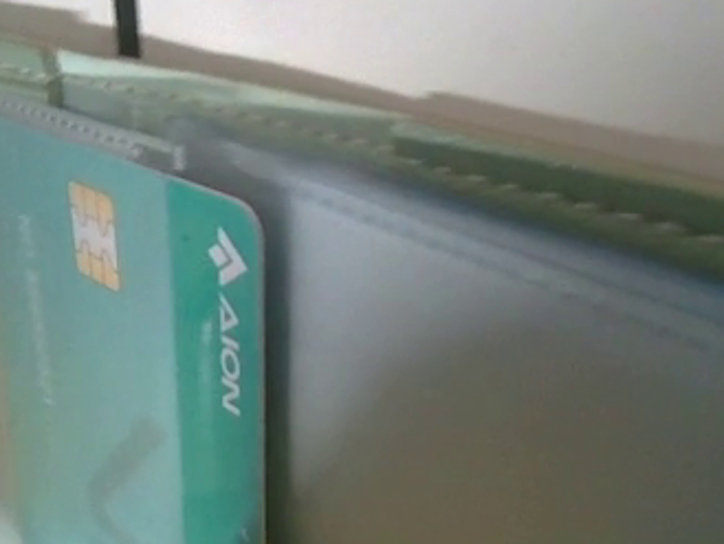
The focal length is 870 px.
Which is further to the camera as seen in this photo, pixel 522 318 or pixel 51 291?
pixel 51 291

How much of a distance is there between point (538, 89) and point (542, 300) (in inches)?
0.62

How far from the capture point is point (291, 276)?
0.08 m

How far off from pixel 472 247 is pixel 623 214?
0.01 metres

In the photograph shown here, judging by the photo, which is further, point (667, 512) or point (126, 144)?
point (126, 144)

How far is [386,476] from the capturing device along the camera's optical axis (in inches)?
3.20

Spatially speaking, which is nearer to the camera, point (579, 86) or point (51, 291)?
point (579, 86)

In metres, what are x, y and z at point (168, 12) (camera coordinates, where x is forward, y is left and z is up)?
(0.087, 0.020, 0.026)

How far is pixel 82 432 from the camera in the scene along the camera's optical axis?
108 mm

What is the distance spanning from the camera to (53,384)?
10.9 centimetres

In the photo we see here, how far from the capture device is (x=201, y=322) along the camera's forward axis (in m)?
0.09

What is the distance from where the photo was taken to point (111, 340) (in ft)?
0.32

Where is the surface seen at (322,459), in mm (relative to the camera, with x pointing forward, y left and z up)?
(86, 4, -18)

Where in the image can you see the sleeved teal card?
(119, 417)

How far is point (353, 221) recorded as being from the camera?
7.5 centimetres

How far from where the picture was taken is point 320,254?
7.8 cm

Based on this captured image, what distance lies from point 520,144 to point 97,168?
1.80 inches
